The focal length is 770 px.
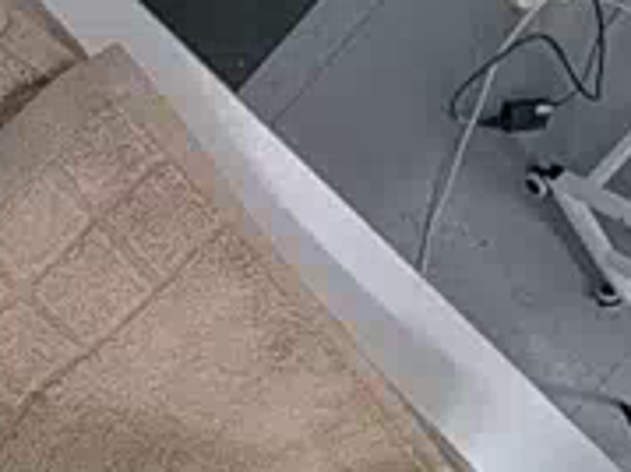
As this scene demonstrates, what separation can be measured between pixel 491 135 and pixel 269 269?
1257 millimetres

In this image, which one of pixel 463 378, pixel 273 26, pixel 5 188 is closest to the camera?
pixel 5 188

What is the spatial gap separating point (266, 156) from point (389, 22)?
1.037 meters

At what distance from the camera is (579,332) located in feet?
6.138

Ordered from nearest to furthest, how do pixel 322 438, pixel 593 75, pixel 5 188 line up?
pixel 5 188 < pixel 322 438 < pixel 593 75

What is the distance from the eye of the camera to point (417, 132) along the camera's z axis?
135.9 centimetres

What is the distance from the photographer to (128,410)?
0.258 m

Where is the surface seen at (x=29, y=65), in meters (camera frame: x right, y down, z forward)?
(-0.076, -0.045, 0.194)

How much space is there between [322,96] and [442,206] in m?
0.364

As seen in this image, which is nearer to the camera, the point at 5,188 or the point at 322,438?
the point at 5,188

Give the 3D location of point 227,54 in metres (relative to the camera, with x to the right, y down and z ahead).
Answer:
(-0.088, -0.177, 0.741)

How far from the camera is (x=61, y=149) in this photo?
0.206 meters

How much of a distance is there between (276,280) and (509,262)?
143.0cm

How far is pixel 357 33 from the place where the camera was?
1214 mm

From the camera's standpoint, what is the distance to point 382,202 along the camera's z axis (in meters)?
1.389

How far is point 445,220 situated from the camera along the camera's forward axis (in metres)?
1.489

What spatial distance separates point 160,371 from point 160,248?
0.156 feet

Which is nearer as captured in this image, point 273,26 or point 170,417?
point 170,417

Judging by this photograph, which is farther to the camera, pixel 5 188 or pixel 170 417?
pixel 170 417

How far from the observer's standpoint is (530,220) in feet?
5.297

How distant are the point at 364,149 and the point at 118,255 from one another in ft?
3.635

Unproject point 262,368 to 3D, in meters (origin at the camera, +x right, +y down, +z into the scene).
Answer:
(-0.020, 0.048, 0.278)

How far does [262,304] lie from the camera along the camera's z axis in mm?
266
